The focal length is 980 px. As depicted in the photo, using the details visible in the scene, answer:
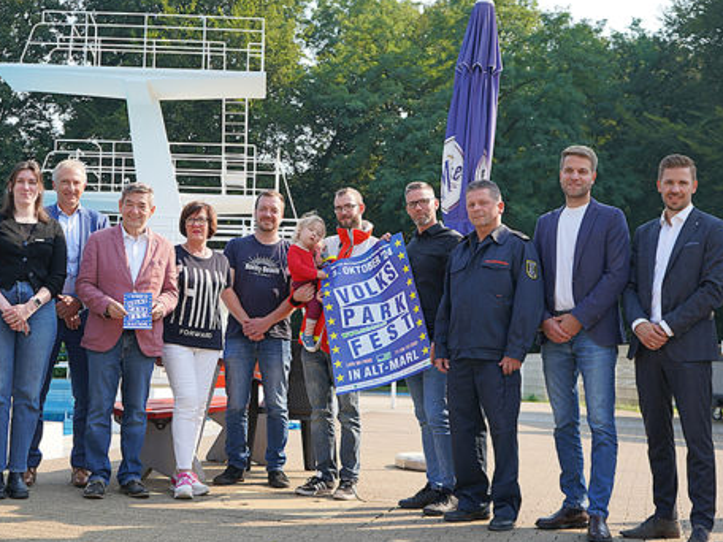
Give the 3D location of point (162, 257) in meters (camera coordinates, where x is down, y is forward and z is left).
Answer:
(-0.09, 6.72, 1.38)

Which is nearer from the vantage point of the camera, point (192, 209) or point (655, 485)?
point (655, 485)

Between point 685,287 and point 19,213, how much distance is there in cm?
422

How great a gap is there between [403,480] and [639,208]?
26.5 m

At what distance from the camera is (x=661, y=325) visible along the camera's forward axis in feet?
18.1

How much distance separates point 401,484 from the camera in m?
7.80

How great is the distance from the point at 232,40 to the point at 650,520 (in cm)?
2985

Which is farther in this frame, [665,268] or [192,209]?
[192,209]

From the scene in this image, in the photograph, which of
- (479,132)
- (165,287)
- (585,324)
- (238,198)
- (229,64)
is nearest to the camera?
(585,324)

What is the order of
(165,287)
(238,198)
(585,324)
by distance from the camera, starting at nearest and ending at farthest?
(585,324) → (165,287) → (238,198)

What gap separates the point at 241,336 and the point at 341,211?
1.19m

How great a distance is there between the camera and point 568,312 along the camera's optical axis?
5.82m

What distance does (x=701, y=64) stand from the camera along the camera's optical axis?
33.8 metres

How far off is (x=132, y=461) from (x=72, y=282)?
1336 millimetres

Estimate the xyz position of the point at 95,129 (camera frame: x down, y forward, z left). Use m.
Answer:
(-4.83, 32.68, 9.03)

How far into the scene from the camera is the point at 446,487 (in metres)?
6.46

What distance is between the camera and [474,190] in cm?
611

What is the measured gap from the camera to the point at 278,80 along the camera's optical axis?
36.7m

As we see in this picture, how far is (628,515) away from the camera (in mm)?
6680

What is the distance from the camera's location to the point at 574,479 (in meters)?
5.94

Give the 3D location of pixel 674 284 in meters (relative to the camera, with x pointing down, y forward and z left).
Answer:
(0.08, 5.59, -1.75)

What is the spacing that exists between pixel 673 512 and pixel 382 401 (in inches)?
556
